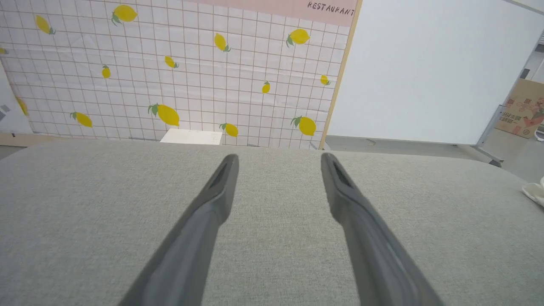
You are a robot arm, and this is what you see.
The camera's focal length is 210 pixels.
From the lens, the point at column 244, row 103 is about 86 centimetres away.
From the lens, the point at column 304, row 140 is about 98 centimetres away.
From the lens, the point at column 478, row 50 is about 102 centimetres away.
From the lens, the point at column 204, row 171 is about 32 centimetres away.
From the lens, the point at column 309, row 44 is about 78 centimetres away.
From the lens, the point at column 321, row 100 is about 89 centimetres away.
